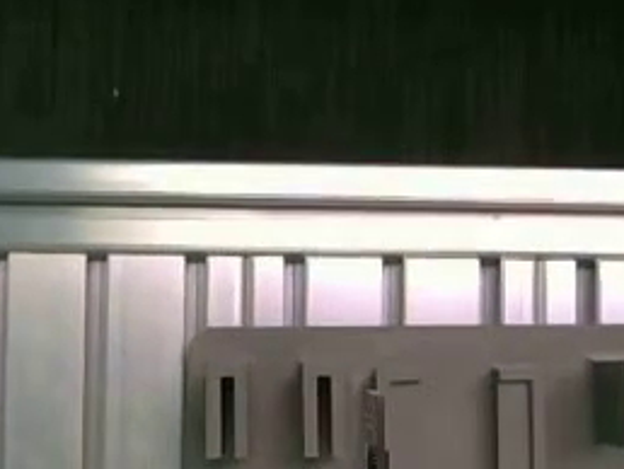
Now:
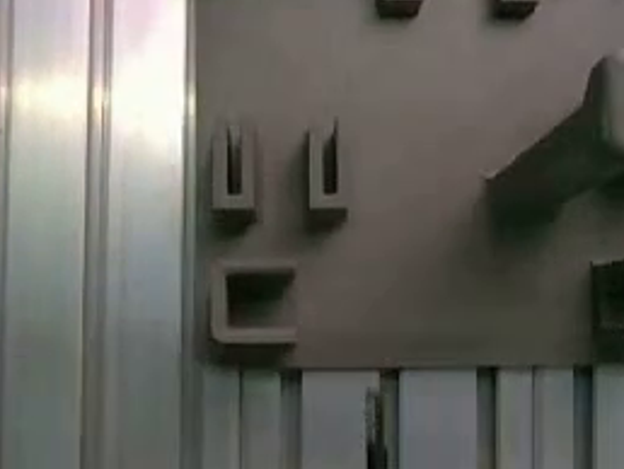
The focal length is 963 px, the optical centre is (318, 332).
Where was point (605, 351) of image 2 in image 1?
out of view
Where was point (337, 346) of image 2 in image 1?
out of view
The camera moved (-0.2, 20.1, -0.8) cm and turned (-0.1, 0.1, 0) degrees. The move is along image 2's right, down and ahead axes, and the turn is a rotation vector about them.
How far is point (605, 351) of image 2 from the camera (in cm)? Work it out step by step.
Match in image 1: out of view, so can't triangulate
Depth by eye ~ 38.5 cm
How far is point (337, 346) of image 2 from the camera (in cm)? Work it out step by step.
Match in image 1: out of view, so can't triangulate
Depth by eye ~ 38.1 cm
